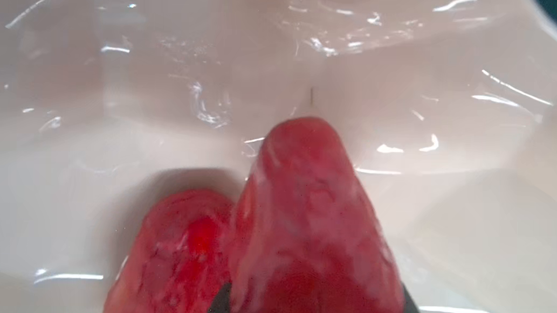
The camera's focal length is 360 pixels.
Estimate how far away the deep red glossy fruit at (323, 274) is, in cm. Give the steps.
Actual size ≈ 3.7 cm
Edge pixels: (231, 276), (398, 273)
Size in the image = √((398 - 231)² + (276 - 273)²) = 167 px
Distance from the camera = focal length × actual size / size in the image = 360 × 3.7 / 167 = 8.0 cm
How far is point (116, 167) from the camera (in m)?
0.117
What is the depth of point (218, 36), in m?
0.096
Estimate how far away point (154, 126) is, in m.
0.110
